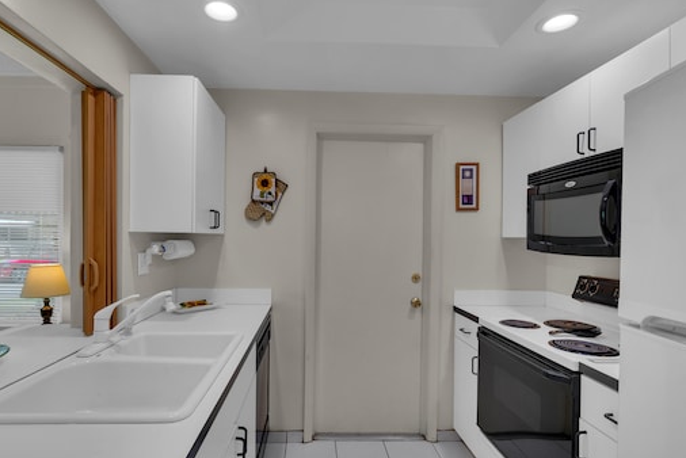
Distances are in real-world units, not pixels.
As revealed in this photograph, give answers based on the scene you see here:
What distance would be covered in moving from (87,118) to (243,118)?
3.39 ft

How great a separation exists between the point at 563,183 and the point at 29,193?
218cm

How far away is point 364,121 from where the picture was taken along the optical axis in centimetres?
254

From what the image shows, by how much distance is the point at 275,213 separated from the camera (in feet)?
8.12

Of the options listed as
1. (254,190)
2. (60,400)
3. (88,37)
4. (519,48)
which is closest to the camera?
(60,400)

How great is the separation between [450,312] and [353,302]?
0.66 meters

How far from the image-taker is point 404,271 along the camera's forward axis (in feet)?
8.64

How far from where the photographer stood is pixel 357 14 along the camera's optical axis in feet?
6.12

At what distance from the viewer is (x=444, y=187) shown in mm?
2557

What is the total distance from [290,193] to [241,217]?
0.36 m

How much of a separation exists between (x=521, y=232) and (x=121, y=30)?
96.1 inches

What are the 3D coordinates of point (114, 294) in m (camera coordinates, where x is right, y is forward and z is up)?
(-1.06, 1.68, -0.30)

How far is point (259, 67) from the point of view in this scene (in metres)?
2.18

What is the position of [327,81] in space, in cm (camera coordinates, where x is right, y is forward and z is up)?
(-10, 238, 92)

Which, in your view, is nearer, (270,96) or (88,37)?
(88,37)

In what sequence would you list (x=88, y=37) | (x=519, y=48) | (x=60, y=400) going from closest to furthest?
(x=60, y=400) < (x=88, y=37) < (x=519, y=48)

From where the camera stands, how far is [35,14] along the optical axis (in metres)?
1.19

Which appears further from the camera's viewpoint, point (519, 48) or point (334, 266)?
point (334, 266)

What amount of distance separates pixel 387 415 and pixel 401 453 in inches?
10.5

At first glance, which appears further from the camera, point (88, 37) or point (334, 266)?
point (334, 266)

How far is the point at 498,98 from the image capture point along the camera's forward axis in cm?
261

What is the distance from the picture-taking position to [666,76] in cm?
87

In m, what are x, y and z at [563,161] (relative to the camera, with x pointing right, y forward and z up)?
(1.09, 1.94, 0.33)
